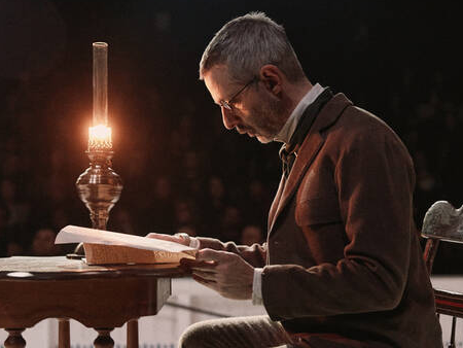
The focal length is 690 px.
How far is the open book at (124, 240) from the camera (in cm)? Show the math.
Endpoints: (55, 239), (194, 249)
True size: about 29.8 cm
Size in pixels = sqrt((194 - 55)^2 + (249 - 239)^2) = 139 px
Depth = focal length * true size / size in pixels = 690 * 29.8 / 139 = 147.9 cm
